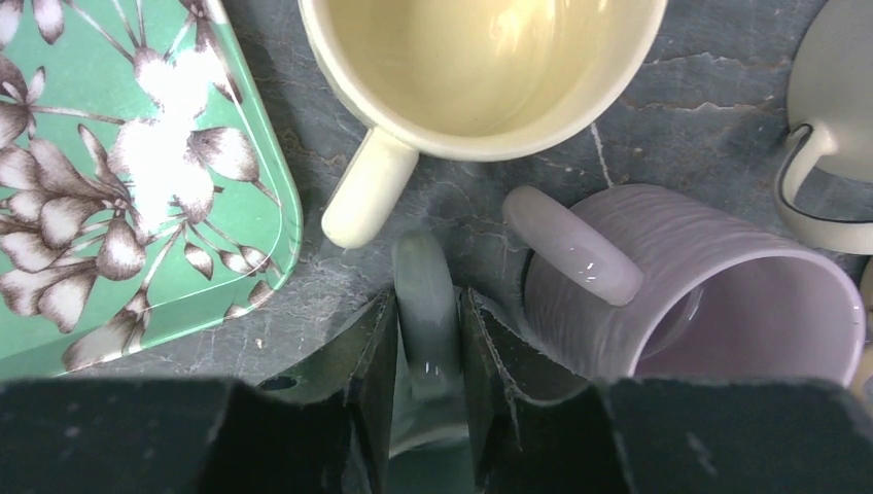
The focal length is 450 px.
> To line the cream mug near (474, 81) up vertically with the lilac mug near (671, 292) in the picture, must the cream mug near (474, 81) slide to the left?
no
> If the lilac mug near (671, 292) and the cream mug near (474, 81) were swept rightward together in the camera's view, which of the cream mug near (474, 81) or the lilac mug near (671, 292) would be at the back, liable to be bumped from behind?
the cream mug
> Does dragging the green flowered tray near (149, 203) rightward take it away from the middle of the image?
no
